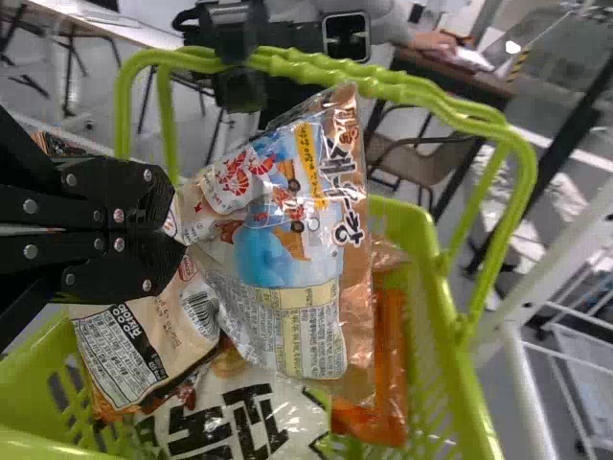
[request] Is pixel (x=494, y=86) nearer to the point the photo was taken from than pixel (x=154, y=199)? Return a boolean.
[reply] false
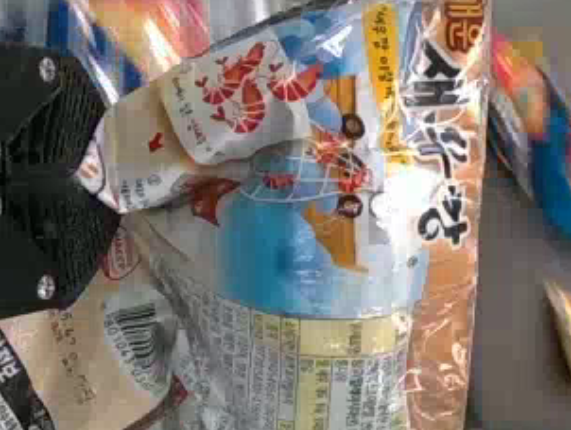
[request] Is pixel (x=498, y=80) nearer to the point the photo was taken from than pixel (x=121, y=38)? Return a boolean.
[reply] false
